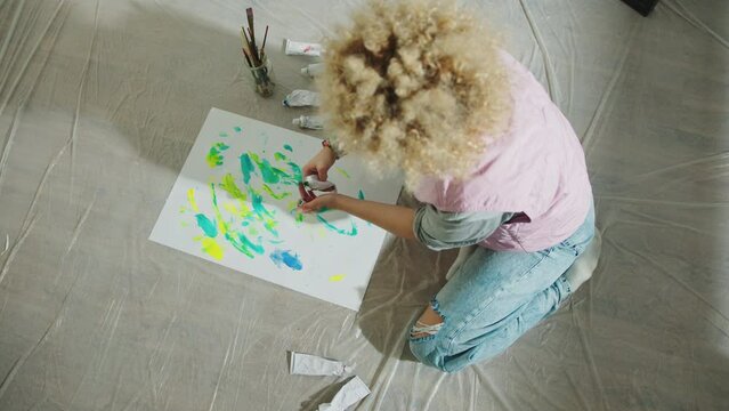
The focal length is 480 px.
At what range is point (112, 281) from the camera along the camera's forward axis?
3.32 ft

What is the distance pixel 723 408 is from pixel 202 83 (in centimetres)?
129

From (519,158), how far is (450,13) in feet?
0.65

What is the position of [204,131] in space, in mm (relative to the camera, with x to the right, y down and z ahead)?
(-360, -166, 1092)

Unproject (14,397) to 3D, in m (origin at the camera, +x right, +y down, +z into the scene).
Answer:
(-0.69, 0.38, 0.95)

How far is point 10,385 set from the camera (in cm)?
96

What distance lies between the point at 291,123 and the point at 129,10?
1.75 ft

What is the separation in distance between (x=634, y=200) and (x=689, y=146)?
20 cm

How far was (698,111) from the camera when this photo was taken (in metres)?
1.14

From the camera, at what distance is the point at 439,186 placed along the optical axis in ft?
2.07

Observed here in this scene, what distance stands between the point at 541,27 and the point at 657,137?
379 millimetres

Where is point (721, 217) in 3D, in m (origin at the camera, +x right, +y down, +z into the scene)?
(0.78, 0.03, 1.06)

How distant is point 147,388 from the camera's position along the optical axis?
95cm

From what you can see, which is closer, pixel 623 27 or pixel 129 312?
pixel 129 312

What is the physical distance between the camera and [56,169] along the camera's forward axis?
1.09m

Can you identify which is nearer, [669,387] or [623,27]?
[669,387]

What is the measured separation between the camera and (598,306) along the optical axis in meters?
1.00

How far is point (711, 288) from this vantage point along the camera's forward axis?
1.01m

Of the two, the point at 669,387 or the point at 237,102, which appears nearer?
the point at 669,387

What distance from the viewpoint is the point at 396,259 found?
40.0 inches

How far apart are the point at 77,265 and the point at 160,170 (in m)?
0.26
